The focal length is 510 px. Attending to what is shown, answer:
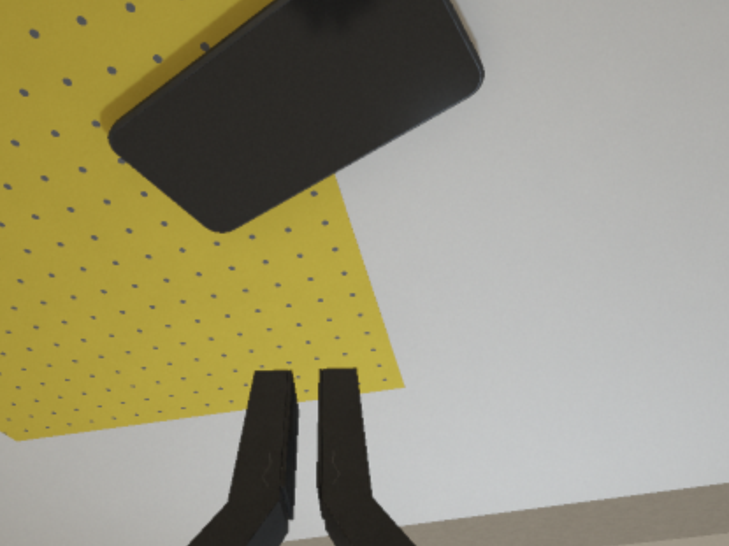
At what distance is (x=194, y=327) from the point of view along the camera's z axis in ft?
1.02

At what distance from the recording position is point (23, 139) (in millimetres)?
211

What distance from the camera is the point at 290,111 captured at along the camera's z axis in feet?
0.64

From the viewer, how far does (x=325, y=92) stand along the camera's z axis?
19.1 cm

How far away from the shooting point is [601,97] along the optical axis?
206 millimetres

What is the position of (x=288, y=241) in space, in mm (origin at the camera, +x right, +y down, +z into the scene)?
(-39, -17, 260)

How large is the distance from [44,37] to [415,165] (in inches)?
5.99

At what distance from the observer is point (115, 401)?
1.227ft

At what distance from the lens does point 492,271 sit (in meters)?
0.28

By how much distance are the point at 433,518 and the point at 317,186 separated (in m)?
0.48

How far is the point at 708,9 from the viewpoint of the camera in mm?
182

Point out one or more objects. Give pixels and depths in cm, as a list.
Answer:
- phone [306,85]: 18.8 cm

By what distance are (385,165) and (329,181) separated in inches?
1.06

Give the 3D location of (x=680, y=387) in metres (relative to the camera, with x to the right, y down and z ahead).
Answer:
(0.232, 0.083, 0.384)
